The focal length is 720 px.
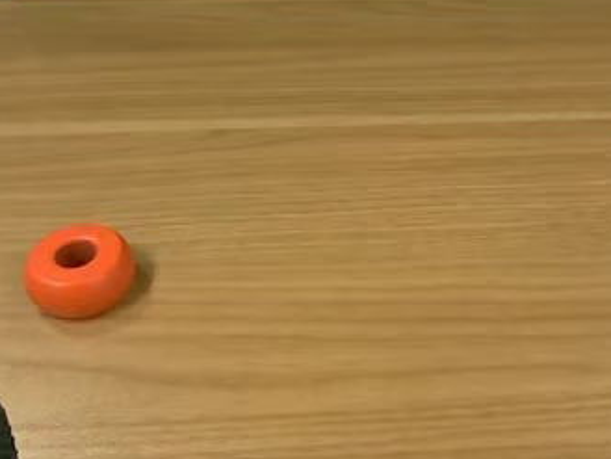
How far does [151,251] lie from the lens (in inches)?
13.21

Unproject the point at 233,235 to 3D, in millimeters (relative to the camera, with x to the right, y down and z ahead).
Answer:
(-33, 2, 344)

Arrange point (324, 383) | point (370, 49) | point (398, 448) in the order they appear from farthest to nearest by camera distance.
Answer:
point (370, 49) > point (324, 383) > point (398, 448)

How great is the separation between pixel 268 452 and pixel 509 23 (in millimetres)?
381

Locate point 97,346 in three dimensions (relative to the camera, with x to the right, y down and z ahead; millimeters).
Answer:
(-81, 46, 295)

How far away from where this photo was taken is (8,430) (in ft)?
0.332

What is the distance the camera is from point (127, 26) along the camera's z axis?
511 mm

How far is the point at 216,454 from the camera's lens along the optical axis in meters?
0.258

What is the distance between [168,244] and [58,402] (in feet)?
0.293

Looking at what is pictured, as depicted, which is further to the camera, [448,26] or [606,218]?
[448,26]

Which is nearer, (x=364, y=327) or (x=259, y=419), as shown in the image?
(x=259, y=419)

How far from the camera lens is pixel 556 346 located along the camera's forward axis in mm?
289

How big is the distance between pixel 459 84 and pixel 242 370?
9.78 inches

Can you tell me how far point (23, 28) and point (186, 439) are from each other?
1.188 feet

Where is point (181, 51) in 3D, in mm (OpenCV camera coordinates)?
(-83, -120, 483)

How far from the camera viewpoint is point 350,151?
1.290 feet

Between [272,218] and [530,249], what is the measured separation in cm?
12.3

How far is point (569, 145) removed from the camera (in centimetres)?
39.3

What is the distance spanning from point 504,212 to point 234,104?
0.174 m

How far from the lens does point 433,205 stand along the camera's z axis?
357 mm

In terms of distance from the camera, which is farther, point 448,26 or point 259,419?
point 448,26

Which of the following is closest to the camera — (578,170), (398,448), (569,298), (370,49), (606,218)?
(398,448)

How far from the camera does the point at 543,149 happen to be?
0.392 m
